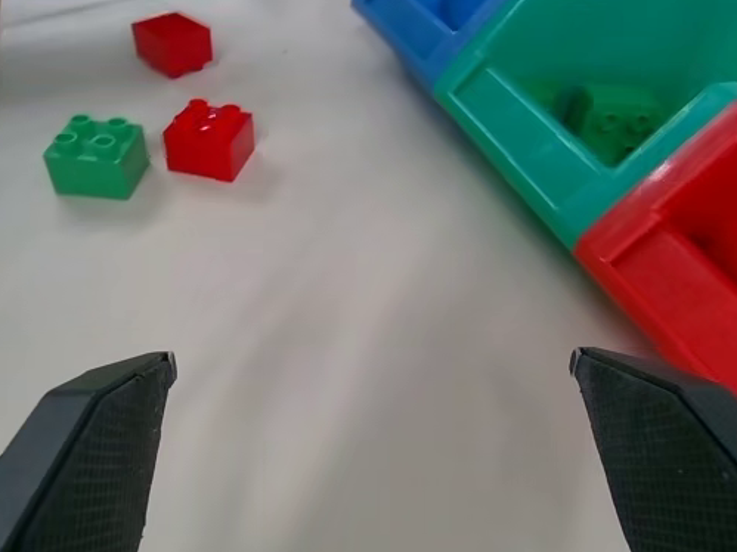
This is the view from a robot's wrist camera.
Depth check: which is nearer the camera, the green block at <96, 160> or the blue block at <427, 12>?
green block
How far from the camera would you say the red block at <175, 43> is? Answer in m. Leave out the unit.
0.317
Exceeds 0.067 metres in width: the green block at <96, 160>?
no
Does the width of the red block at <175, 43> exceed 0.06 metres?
no
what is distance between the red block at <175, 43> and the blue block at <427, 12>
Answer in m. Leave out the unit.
0.137
